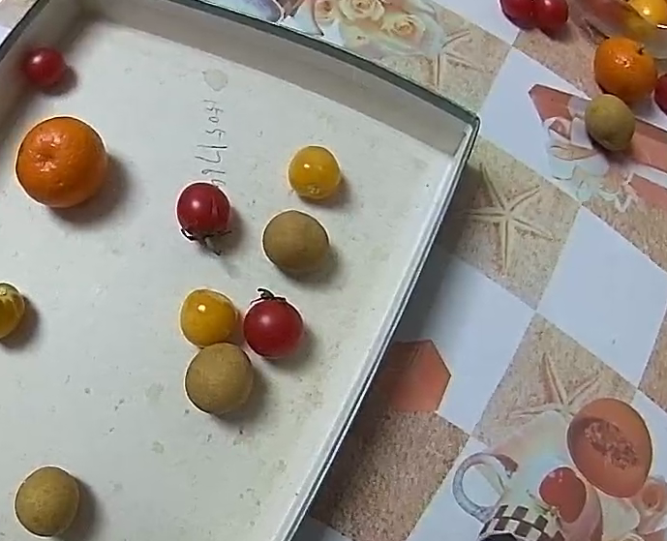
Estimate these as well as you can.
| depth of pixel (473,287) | 26.1 centimeters. |
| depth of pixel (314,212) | 25.7 centimeters. |
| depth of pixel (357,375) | 24.1 centimeters. |
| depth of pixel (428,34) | 29.4 centimeters. |
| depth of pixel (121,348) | 23.1 centimeters. |
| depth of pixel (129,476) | 21.8 centimeters. |
